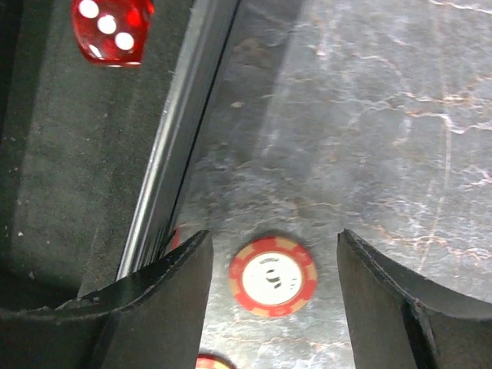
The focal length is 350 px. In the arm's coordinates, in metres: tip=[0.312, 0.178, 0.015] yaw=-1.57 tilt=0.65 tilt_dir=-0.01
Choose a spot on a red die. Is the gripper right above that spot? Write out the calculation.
Red die: pixel (112, 44)
Going straight down, the gripper lands at: (273, 231)
Offset right in the picture ≈ -0.058 m
Offset up in the picture ≈ 0.076 m
Picture right, in the arm's axes = (cos(yaw), sin(yaw)) = (cos(-1.57), sin(-1.57)) = (0.001, -1.000)
Picture up, in the arm's axes = (-sin(yaw), cos(yaw)) = (1.000, 0.001)
Move = offset right · picture right + offset up · picture up = -0.058 · (0.001, -1.000) + 0.076 · (1.000, 0.001) = (0.076, 0.058) m
Goal = tip + move = (0.312, 0.178) + (0.076, 0.058) = (0.388, 0.236) m
Length of the move = √(0.076² + 0.058²) = 0.096 m
Lined up (within 0.02 m)? 0.096 ≥ 0.02, so no
